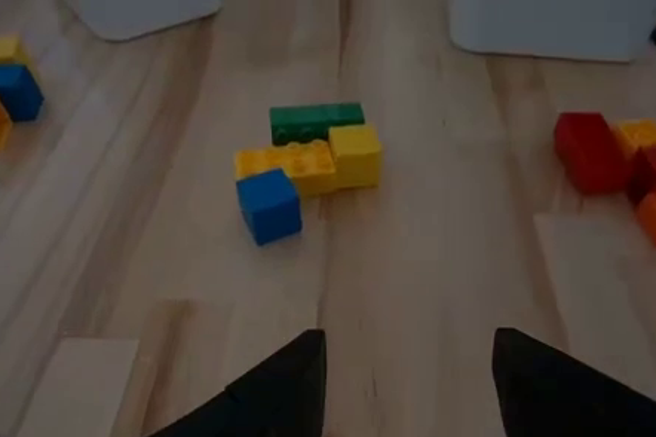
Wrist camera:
Up or down in the image: which way must the blue cube @ 269,199 move to reach the green two-by-four brick @ 302,124?
Answer: up
Along the horizontal axis, is the end effector left of the blue cube @ 269,199? (yes/no)
Answer: no
right or left: where does the blue cube @ 269,199 have to go to get to the red block @ 598,168?
Answer: right
in the frame, does the green two-by-four brick @ 302,124 sit left or right of the red block @ 598,168?
Answer: left
